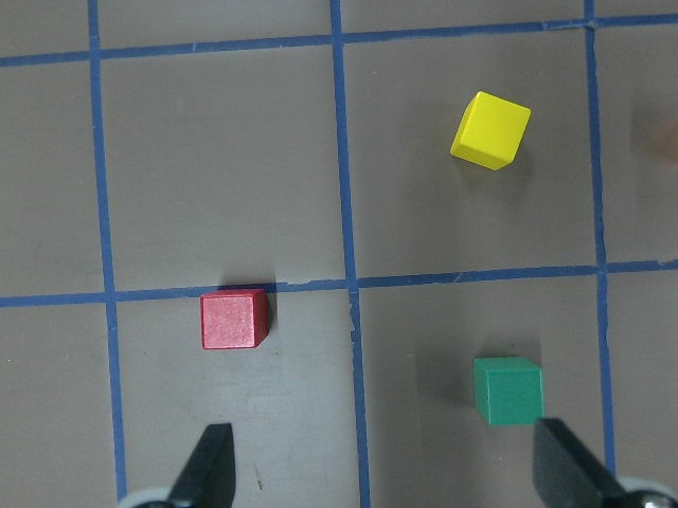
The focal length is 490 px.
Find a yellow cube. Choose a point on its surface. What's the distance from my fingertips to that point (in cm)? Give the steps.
Where the fingertips would meet: at (379, 431), depth: about 16.0 cm
Yellow cube: at (493, 124), depth: about 42.7 cm
Ahead = object depth - fingertip depth = 42.7 - 16.0 = 26.7 cm
Right of the fingertips: about 11.9 cm
Down from the fingertips: about -17.2 cm
Total distance = sqrt(ahead^2 + right^2 + down^2) = sqrt(26.7^2 + 11.9^2 + (-17.2)^2) = 33.9 cm
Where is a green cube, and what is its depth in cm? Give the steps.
Location: (510, 392)
Edge pixels: (507, 358), (510, 424)
Size in pixels = sqrt((510 - 507)^2 + (424 - 358)^2) = 66 px
Actual size: about 5.9 cm
Distance from the camera = focal length * actual size / size in pixels = 490 * 5.9 / 66 = 43.8 cm
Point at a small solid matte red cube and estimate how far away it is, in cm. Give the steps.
Location: (234, 314)
Edge pixels: (233, 290), (236, 347)
Size in pixels = sqrt((236 - 233)^2 + (347 - 290)^2) = 57 px
Actual size: about 5.0 cm
Distance from the camera = focal length * actual size / size in pixels = 490 * 5.0 / 57 = 43.0 cm
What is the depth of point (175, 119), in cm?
48.2
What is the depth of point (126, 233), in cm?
48.5
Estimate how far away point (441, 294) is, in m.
0.479
